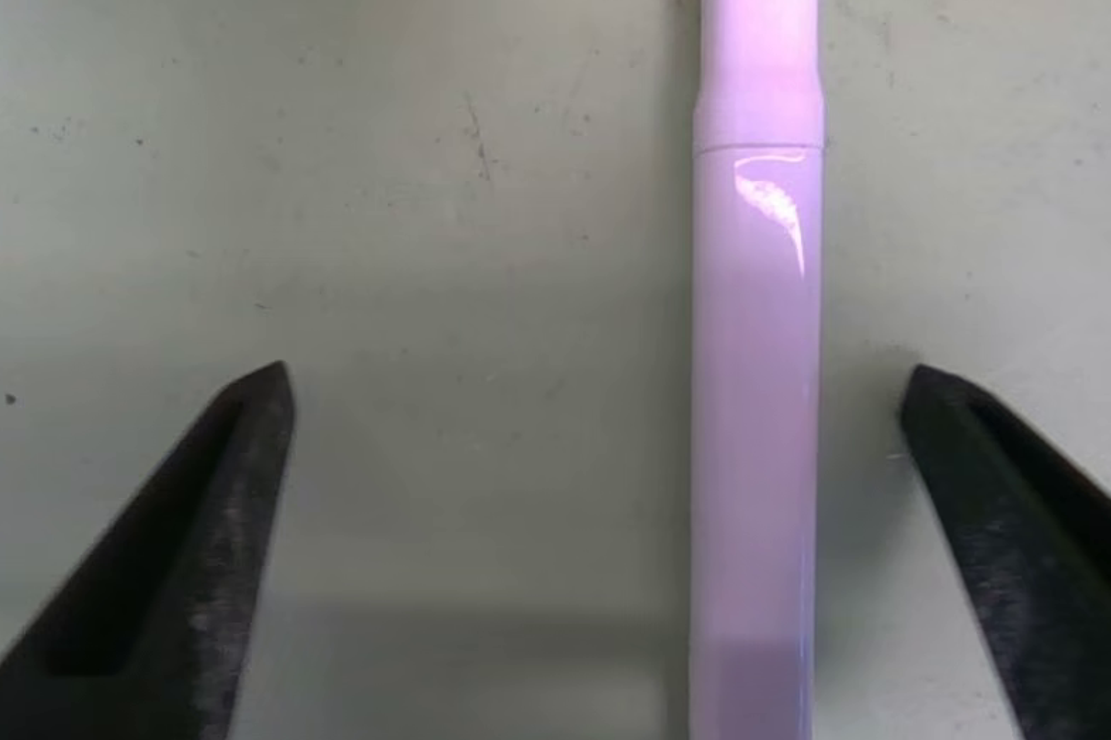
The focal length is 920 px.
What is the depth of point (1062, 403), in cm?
12.7
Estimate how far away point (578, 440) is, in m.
0.131
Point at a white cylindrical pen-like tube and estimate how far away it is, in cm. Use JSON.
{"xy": [759, 116], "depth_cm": 11.1}
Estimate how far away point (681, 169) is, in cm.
12.6
